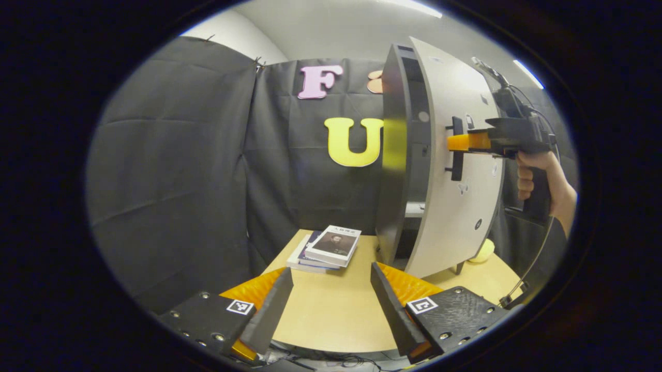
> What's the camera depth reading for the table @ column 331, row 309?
About 41.5cm.
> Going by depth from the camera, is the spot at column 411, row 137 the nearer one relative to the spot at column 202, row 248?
yes
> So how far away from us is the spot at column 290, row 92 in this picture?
Depth: 91.4cm.
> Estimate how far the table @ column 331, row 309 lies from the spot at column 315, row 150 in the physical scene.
Close to 90.5cm.
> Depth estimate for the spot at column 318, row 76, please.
89.6cm from the camera.
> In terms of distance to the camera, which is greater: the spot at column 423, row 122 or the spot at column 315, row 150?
That would be the spot at column 315, row 150.
